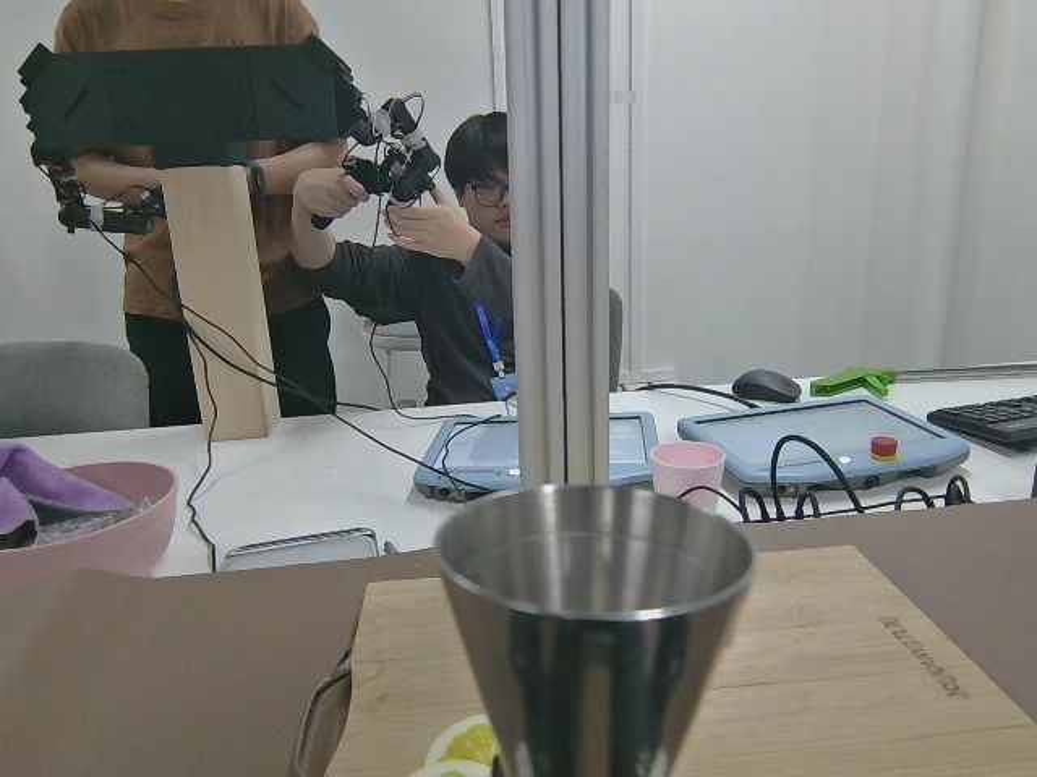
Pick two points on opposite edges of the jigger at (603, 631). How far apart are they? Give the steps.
Real span ≈ 5.0 cm
Edges: (459, 631), (726, 631)
Span in the image = 726 − 459 = 267 px
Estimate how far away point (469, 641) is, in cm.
14.6
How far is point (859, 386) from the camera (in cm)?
121.8
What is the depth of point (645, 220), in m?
2.393
